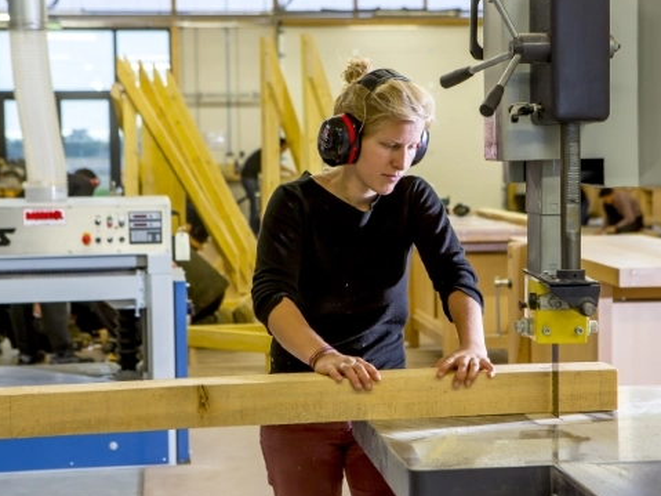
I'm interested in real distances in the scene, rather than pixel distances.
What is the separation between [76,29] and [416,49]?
435 cm

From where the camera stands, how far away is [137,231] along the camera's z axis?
401 centimetres

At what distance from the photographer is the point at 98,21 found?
13.8 meters

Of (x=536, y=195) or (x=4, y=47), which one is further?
(x=4, y=47)

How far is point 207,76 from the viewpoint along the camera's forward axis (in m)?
14.1

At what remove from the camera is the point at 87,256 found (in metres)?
3.98

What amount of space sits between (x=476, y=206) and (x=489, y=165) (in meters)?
0.59

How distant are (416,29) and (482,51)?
12.8m

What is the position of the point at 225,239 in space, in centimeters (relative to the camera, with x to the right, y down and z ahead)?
(-62, -5, 652)

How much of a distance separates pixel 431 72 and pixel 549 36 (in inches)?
514

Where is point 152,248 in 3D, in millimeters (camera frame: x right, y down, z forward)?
(-650, 0, 4003)

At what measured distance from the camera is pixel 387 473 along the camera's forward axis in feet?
5.12

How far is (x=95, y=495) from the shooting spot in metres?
3.85

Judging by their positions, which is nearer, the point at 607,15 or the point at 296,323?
the point at 607,15

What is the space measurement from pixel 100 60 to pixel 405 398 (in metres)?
12.9

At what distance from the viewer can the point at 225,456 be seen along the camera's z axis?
4.36m

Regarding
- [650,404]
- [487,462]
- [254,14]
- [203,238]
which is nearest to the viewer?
[487,462]

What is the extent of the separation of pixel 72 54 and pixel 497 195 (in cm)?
586

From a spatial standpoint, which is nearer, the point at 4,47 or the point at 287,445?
the point at 287,445

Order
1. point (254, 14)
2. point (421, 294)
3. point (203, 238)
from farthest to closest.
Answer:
1. point (254, 14)
2. point (203, 238)
3. point (421, 294)

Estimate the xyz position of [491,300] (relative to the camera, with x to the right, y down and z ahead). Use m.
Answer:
(0.85, 0.28, 5.77)

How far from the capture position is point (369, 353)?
2015 mm

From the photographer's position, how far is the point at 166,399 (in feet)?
5.68
